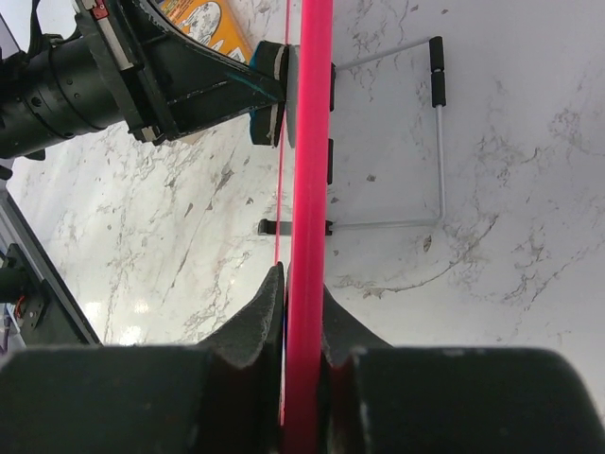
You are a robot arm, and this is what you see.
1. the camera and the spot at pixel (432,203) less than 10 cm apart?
Nope.
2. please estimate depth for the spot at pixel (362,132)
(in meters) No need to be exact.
Its depth is about 0.33 m.
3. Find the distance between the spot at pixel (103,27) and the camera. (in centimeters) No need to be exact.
Roughly 21 cm from the viewpoint.
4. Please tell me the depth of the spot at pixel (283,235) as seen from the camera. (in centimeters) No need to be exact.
Around 37 cm.
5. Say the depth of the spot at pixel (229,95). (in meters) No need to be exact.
It's about 0.25 m away.
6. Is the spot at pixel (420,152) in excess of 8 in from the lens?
Yep.
